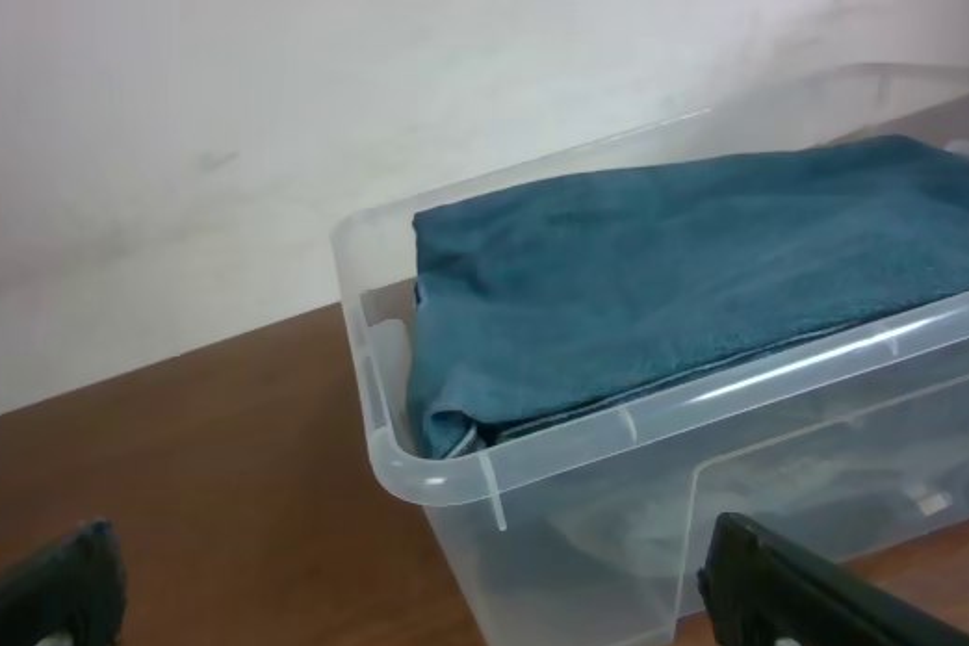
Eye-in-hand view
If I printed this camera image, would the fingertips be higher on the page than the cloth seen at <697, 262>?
no
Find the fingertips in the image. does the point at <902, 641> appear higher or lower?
lower
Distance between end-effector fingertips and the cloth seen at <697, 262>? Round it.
25 centimeters
